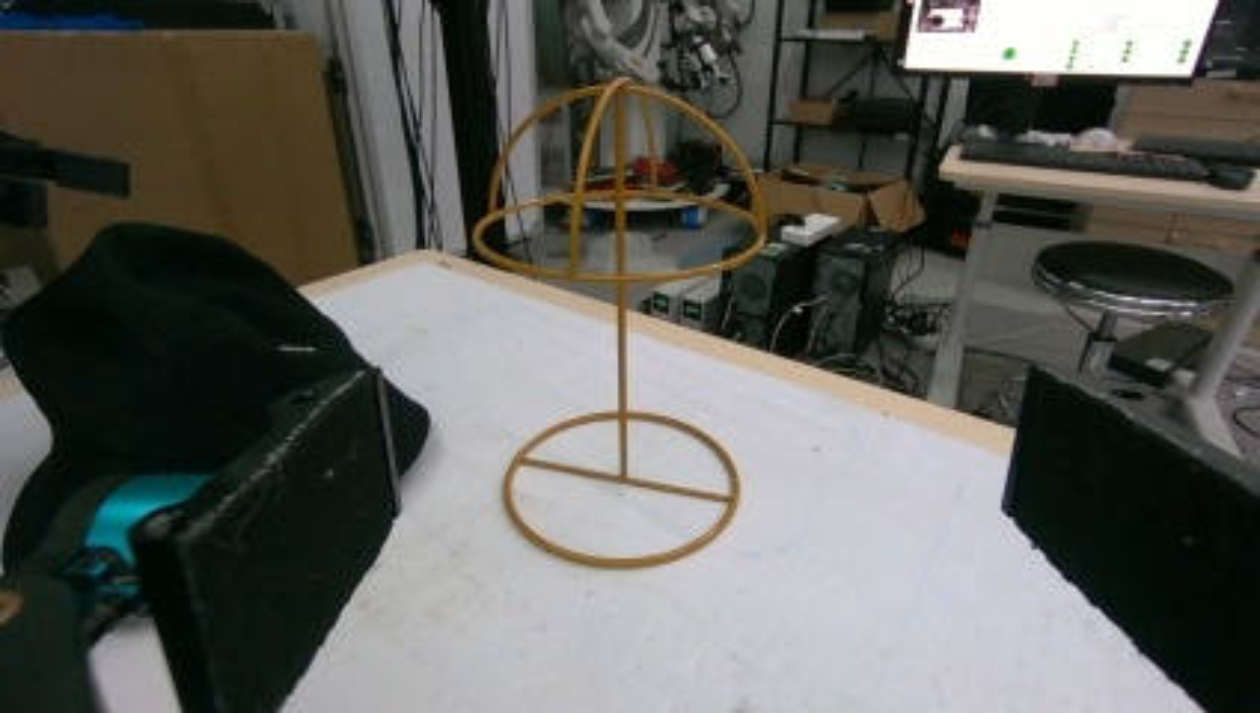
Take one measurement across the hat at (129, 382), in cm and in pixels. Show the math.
Real span ≈ 12.2 cm
Edges: (58, 278), (191, 471)
Span in pixels = √((191 - 58)² + (471 - 278)²) = 234 px
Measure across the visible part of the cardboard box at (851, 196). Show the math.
Real span ≈ 65.7 cm
Edges: (758, 186), (920, 205)
Span in pixels = √((920 - 758)² + (205 - 186)²) = 163 px
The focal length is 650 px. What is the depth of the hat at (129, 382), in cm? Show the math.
Distance from the camera = focal length · real span / span in pixels = 650 · 12.2 / 234 = 33.9 cm
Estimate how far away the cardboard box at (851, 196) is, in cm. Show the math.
Distance from the camera = focal length · real span / span in pixels = 650 · 65.7 / 163 = 262.0 cm
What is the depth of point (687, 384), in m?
0.546
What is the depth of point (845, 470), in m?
0.441
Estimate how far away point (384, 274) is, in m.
0.782
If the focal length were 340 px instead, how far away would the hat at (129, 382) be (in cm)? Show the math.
Distance from the camera = focal length · real span / span in pixels = 340 · 12.2 / 234 = 17.7 cm
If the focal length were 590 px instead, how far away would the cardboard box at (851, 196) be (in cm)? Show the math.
Distance from the camera = focal length · real span / span in pixels = 590 · 65.7 / 163 = 237.8 cm
